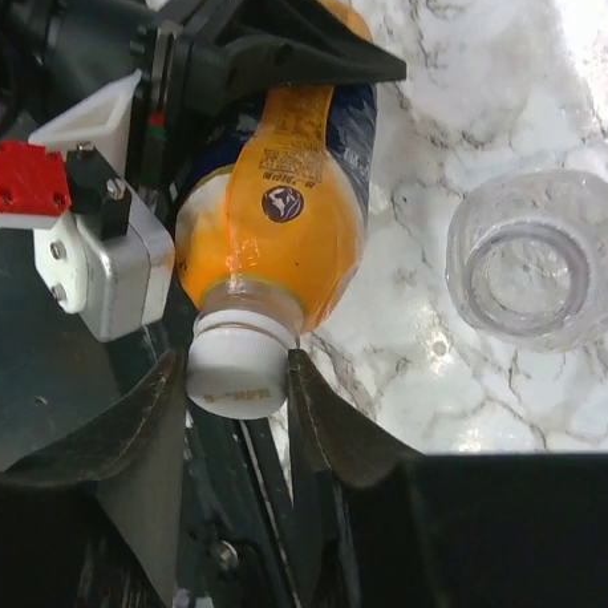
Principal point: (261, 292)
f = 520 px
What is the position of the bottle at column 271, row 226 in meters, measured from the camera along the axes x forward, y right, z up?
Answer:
(0.161, 0.003, 0.020)
